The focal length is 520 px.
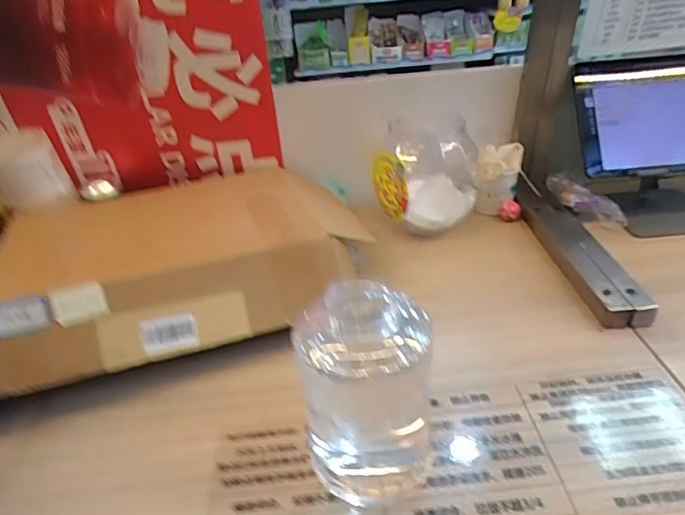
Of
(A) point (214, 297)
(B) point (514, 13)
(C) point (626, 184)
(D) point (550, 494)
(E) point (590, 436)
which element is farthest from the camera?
(B) point (514, 13)

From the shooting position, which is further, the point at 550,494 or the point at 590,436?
the point at 590,436

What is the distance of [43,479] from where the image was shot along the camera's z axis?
17.41 inches

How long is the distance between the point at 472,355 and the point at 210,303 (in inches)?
10.57

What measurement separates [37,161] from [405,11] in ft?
6.75

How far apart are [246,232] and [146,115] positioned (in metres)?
0.25

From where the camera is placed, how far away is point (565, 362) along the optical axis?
0.51 m

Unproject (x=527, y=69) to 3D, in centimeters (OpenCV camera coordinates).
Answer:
(25.2, -25.7, 71.3)

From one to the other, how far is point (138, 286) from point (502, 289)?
0.41 m

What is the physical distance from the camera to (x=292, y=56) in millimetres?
2313

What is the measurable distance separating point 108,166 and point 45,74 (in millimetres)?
142

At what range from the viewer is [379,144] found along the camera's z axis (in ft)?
2.26

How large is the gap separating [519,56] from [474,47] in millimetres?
216

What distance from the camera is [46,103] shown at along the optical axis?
69.5 centimetres

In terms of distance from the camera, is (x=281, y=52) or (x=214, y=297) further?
(x=281, y=52)

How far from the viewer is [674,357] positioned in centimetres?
50.9

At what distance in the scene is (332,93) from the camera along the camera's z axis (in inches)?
25.89

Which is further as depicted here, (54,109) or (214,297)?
(54,109)

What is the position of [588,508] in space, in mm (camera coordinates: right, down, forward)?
(181, 185, 385)

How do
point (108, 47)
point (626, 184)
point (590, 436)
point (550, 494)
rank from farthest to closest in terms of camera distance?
point (626, 184), point (108, 47), point (590, 436), point (550, 494)

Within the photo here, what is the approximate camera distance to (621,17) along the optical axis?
0.67 metres

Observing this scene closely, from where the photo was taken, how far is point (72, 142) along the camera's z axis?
73.2 cm

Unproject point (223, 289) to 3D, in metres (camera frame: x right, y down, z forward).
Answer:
(-0.121, 0.032, 0.529)
